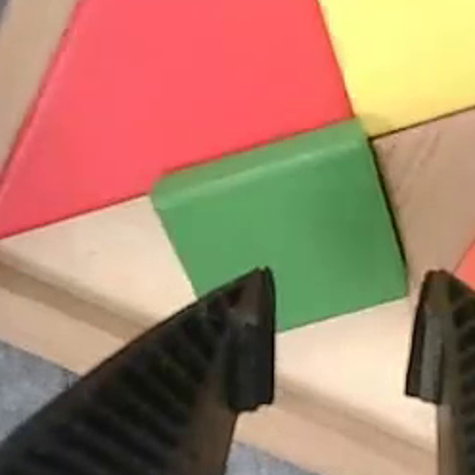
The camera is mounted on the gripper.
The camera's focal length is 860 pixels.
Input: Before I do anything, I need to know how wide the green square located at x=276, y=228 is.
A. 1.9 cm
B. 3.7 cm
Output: B.
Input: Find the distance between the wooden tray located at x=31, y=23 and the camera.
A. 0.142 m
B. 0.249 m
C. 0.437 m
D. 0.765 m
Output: A.
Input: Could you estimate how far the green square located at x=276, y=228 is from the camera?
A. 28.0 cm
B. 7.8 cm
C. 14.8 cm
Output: C.
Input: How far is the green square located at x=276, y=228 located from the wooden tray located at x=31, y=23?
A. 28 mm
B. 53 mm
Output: B.
